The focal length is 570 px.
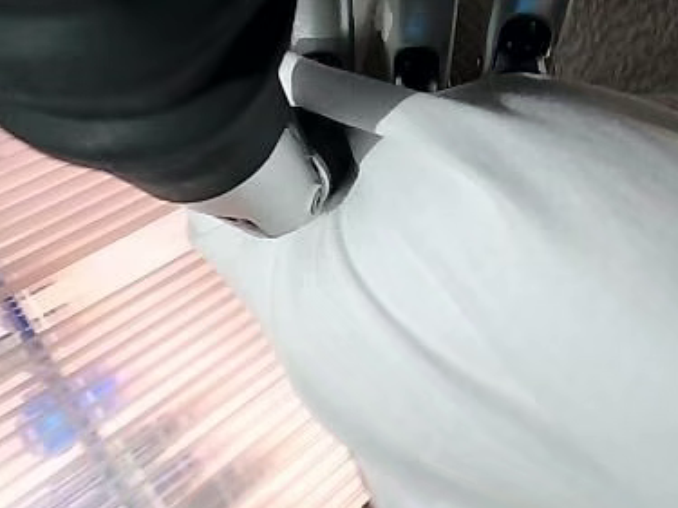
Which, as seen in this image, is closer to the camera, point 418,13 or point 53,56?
point 53,56

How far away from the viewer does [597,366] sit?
9.9 centimetres

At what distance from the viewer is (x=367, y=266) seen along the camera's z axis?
110 millimetres

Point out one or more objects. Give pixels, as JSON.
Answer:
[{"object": "white cloth", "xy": [635, 364]}]

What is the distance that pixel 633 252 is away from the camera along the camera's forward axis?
0.310ft

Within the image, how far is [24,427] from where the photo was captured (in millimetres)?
907

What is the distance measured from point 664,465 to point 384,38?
0.107 meters

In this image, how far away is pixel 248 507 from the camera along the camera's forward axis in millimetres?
1039

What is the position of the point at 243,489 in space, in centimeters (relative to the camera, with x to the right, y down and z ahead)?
(-17.2, 42.0, 104.3)

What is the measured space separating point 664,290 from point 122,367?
1023 millimetres

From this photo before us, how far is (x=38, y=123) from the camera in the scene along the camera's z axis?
0.236ft

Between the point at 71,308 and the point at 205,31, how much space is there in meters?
1.027

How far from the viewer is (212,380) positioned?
3.502 feet

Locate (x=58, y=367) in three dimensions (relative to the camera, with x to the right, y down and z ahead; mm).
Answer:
(-464, 188, 955)

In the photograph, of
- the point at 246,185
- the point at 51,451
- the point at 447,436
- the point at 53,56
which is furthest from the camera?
the point at 51,451

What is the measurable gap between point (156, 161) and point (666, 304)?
0.082 m

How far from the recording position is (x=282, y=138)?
0.285 ft

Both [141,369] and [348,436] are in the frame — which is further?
[141,369]
